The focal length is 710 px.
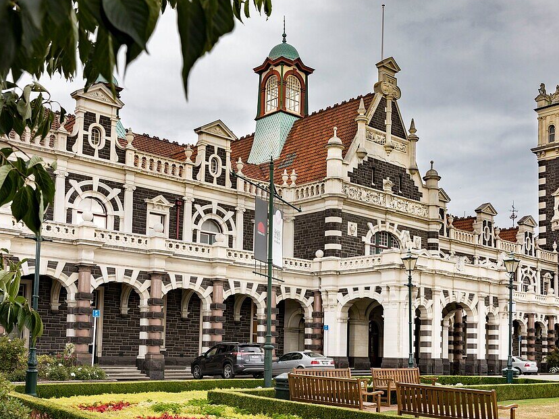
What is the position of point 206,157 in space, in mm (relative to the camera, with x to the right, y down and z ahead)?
(-4069, -2892, 39823)

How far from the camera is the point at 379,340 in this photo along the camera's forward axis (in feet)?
147

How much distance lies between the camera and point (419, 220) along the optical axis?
1828 inches

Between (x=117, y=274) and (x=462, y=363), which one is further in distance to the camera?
(x=462, y=363)

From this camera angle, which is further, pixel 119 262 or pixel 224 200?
pixel 224 200

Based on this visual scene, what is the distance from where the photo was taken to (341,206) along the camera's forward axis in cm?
4121

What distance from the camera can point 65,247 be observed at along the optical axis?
101 ft

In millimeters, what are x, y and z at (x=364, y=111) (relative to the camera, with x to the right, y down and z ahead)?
(5309, -6085, 44166)

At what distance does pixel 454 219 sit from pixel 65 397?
48.7 m

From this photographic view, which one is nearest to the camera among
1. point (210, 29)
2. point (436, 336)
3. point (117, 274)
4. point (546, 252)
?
point (210, 29)

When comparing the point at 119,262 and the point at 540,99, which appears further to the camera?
the point at 540,99

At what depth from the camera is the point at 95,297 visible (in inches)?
1321

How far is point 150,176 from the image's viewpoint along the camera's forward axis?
37.1 metres

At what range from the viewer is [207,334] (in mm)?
34913

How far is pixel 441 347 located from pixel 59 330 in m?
22.2

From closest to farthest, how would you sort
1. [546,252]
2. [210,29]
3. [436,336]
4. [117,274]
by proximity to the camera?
1. [210,29]
2. [117,274]
3. [436,336]
4. [546,252]

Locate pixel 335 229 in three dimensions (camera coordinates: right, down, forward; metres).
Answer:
(3.20, 1.16, 40.85)

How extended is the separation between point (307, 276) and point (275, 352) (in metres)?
5.02

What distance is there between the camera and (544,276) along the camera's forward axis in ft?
210

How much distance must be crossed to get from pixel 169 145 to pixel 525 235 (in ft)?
117

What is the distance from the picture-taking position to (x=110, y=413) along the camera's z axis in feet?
53.1

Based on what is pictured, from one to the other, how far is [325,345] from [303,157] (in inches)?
496

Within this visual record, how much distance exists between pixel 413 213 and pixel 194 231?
1495 centimetres
